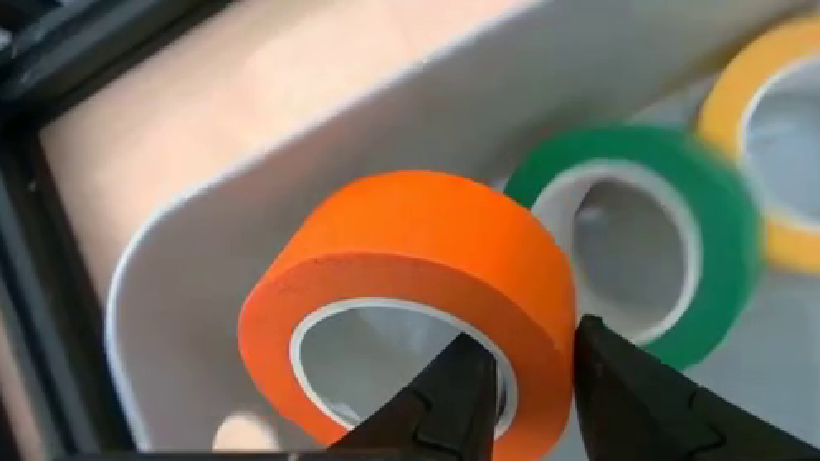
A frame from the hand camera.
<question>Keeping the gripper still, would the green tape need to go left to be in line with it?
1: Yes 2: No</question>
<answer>1</answer>
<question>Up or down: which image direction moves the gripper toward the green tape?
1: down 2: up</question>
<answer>2</answer>
